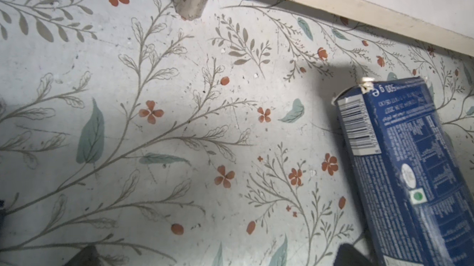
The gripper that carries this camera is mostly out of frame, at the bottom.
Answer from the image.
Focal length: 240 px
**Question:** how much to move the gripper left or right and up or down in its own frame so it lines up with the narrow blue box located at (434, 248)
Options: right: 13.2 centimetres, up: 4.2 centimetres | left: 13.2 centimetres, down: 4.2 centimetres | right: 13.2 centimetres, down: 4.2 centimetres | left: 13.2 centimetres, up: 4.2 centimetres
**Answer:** right: 13.2 centimetres, down: 4.2 centimetres

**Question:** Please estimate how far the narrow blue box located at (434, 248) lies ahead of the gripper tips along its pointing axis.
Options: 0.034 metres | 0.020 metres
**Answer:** 0.034 metres

